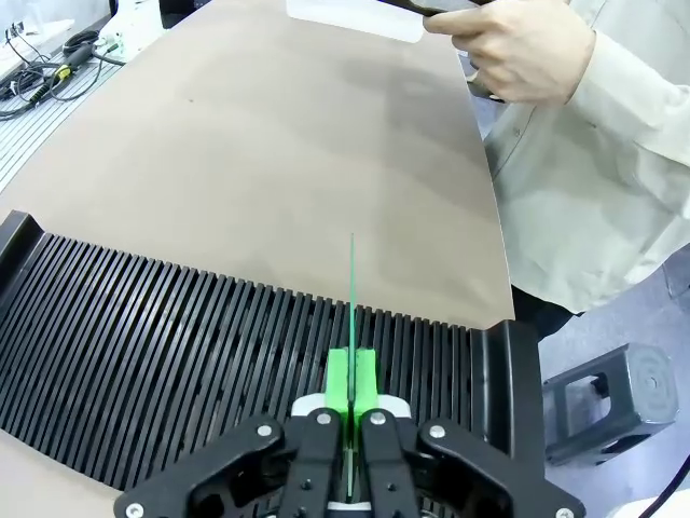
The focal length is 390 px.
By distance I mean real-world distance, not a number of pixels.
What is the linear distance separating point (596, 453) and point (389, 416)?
55.28 inches

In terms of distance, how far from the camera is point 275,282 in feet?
1.059

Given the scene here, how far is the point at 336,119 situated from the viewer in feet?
1.579

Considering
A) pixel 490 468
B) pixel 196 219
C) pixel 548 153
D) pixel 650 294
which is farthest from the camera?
pixel 650 294

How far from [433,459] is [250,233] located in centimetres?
29.0

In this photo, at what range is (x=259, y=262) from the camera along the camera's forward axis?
332mm

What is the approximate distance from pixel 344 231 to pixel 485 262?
0.480 feet

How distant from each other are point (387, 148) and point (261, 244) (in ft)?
0.703

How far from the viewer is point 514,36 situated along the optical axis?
0.216 m

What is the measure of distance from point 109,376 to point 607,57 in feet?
1.394

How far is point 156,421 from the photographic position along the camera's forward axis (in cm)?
22.4

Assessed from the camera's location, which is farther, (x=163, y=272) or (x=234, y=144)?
(x=234, y=144)

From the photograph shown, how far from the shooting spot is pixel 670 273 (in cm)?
176.5

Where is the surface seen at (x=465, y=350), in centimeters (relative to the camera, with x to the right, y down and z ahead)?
(9.5, 6.5, 29.2)

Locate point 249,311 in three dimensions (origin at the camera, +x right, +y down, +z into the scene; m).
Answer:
(-0.072, 0.033, 0.284)

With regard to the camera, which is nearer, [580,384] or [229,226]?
[229,226]

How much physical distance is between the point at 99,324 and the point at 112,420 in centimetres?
7.7

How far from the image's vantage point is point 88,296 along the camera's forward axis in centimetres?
26.3

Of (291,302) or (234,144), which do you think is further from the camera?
(234,144)

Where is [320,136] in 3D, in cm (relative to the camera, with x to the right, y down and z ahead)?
(-3.0, -16.1, 45.4)

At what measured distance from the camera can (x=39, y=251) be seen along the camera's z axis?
27.5cm

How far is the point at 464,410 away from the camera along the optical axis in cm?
26.2

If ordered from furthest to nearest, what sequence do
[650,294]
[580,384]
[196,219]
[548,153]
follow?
1. [650,294]
2. [580,384]
3. [548,153]
4. [196,219]
